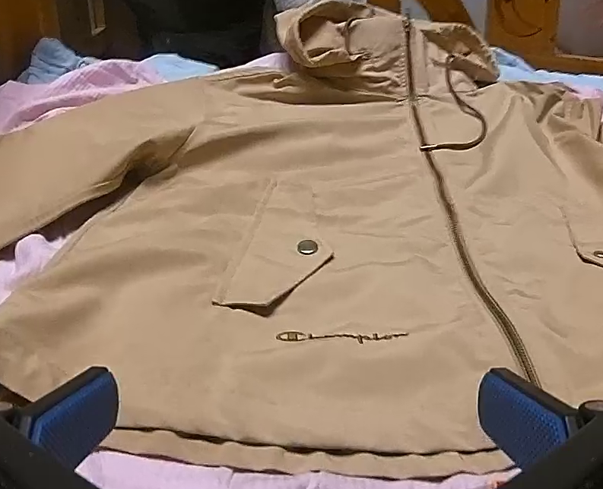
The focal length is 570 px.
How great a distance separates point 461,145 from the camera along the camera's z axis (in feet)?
1.806

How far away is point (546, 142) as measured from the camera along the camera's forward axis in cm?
56.1

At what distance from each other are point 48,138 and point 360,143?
304mm

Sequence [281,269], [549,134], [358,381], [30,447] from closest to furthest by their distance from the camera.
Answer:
1. [30,447]
2. [358,381]
3. [281,269]
4. [549,134]

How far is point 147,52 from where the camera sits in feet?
3.409

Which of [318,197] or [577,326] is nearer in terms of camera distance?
[577,326]

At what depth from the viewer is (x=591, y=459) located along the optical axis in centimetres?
7.4

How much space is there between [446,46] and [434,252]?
43.8 cm

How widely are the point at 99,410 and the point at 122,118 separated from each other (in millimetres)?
444

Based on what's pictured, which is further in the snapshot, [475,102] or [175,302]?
[475,102]

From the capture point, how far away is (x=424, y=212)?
453mm

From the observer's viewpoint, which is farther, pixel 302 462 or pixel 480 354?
pixel 480 354

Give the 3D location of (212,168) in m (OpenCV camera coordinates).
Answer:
(-0.077, -0.066, 0.482)

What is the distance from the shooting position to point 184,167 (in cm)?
48.0

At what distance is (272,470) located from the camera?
250 millimetres

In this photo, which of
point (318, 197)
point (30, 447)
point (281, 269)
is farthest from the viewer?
point (318, 197)

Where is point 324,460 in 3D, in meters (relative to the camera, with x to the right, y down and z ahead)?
(0.011, 0.103, 0.255)

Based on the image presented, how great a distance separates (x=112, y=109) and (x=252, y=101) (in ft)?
0.488

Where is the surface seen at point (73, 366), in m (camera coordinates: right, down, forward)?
(-0.124, 0.067, 0.286)

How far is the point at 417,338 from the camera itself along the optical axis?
327mm

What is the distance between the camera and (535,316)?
34.3 centimetres

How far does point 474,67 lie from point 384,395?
0.520 m

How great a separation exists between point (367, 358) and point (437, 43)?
55.1 centimetres
